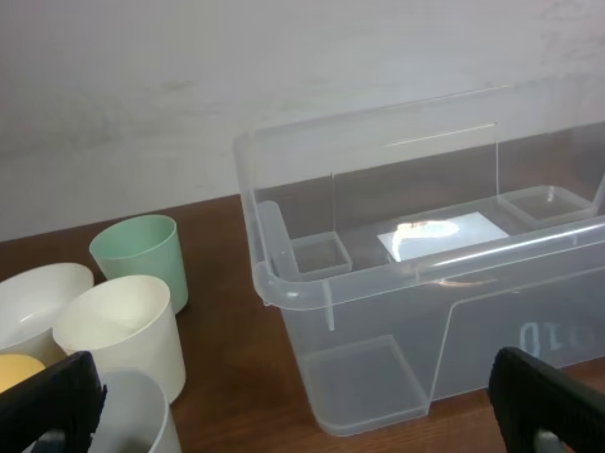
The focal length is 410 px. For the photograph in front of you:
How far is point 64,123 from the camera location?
0.553 meters

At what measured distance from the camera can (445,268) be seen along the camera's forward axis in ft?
0.642

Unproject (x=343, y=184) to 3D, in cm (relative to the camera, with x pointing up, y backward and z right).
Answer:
(4.6, -44.8, 4.5)

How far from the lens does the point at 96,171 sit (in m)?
0.589

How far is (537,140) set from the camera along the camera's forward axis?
470 millimetres

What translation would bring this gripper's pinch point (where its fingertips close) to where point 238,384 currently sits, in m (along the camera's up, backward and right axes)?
(-0.089, -0.223, -0.048)

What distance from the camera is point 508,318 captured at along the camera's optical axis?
0.240 meters

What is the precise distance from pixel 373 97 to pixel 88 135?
41.1 centimetres

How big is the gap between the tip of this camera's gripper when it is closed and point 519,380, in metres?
0.048

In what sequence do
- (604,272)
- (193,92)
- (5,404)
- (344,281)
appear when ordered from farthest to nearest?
(193,92) → (604,272) → (344,281) → (5,404)

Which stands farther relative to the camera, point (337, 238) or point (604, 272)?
point (337, 238)

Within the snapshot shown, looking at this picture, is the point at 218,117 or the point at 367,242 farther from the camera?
the point at 218,117

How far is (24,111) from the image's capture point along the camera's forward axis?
538 millimetres

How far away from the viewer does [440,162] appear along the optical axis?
0.460m

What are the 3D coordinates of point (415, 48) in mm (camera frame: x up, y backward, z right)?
(256, -586, 162)

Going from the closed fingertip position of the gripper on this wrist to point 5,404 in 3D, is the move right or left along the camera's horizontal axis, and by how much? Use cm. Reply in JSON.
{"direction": "left", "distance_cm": 4.8}

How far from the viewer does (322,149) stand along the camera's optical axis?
423 mm

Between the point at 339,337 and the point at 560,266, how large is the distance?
0.419ft

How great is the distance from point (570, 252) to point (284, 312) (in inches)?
6.20

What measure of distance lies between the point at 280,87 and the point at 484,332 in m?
0.449

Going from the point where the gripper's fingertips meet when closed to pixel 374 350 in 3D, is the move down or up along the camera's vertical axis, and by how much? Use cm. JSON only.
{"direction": "down", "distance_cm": 3.4}

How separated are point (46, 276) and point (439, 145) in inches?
17.33

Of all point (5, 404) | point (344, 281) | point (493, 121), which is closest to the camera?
point (5, 404)

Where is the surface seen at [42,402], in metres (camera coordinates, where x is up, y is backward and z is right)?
(-0.032, -0.074, -0.048)

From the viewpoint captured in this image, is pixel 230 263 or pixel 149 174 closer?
pixel 230 263

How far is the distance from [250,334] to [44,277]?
23.1 centimetres

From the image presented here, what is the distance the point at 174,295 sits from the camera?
1.259ft
